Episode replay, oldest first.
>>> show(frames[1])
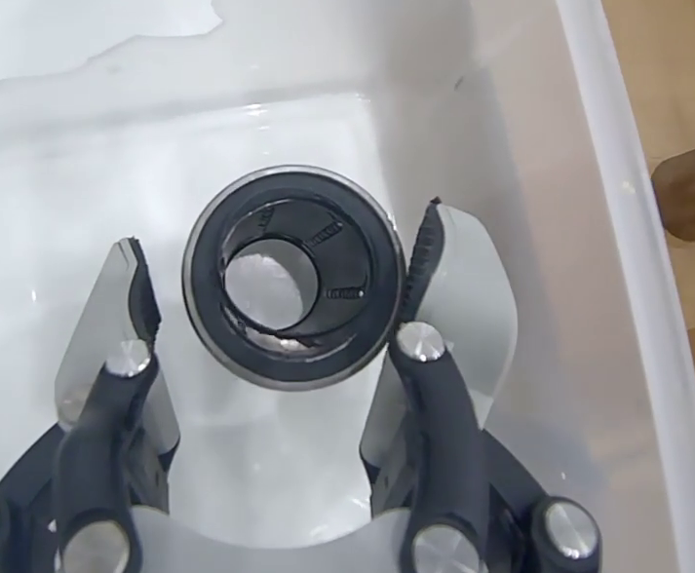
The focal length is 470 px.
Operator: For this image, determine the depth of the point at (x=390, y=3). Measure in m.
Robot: Seen from the camera, the point at (x=390, y=3) lies at a depth of 0.131 m.
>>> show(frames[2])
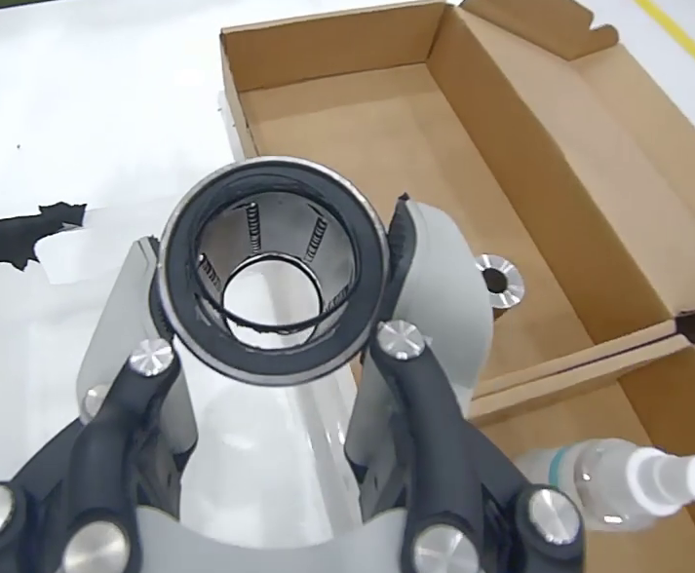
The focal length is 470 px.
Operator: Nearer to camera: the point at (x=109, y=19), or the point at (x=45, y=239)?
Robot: The point at (x=109, y=19) and the point at (x=45, y=239) differ in depth, and the closer of them is the point at (x=45, y=239).
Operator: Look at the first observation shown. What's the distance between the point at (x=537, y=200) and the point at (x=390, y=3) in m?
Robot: The point at (x=390, y=3) lies at a distance from the point at (x=537, y=200) of about 0.072 m.
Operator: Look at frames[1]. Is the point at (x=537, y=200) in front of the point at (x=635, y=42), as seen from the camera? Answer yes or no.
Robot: Yes.
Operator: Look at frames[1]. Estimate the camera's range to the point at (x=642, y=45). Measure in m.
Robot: The camera depth at the point at (x=642, y=45) is 0.211 m.
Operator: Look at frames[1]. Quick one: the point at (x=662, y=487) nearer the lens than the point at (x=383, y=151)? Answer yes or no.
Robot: Yes.
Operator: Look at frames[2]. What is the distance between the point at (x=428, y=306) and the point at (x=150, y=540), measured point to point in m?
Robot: The direct distance between the point at (x=428, y=306) and the point at (x=150, y=540) works out to 0.067 m.
